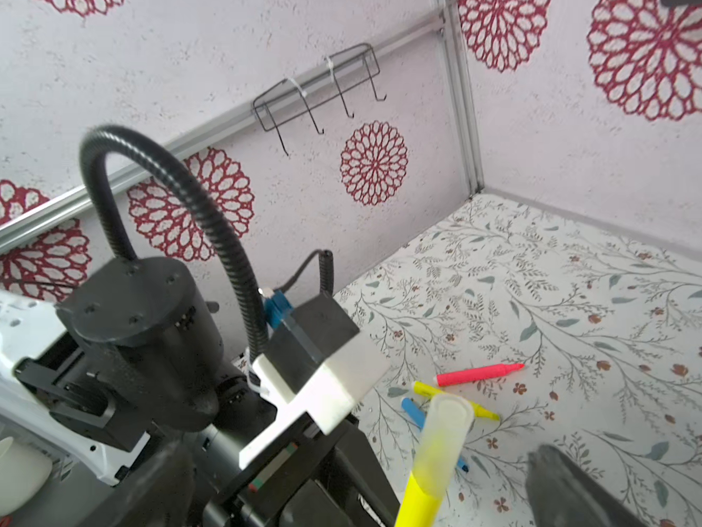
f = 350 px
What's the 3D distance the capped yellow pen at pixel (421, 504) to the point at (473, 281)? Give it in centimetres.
Approximately 53.3 cm.
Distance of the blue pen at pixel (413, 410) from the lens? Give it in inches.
The blue pen at pixel (413, 410) sits about 18.8 in away.
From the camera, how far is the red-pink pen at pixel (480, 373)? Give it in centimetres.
The depth is 48.2 cm.
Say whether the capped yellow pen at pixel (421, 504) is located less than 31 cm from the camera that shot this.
yes
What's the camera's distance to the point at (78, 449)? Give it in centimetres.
Looks like 37.7 cm.
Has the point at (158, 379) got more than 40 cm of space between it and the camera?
no
